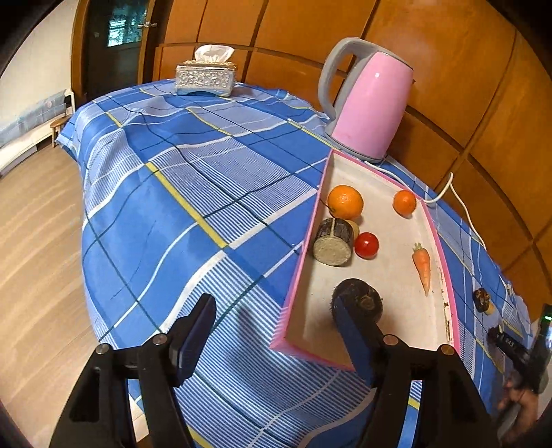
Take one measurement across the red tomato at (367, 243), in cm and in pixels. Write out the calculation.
Physical size: about 2.7 cm
Edge pixels: (363, 259), (370, 232)
Size in the image = sqrt((370 - 363)^2 + (259 - 232)^2) = 28 px
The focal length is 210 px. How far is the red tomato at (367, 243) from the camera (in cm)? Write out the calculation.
Depth = focal length * physical size / size in the image = 210 * 2.7 / 28 = 20.2 cm
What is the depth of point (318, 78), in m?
0.505
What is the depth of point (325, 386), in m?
0.131
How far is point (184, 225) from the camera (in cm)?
18.2
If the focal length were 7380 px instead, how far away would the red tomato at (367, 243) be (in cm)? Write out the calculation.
Depth = focal length * physical size / size in the image = 7380 * 2.7 / 28 = 711.6 cm
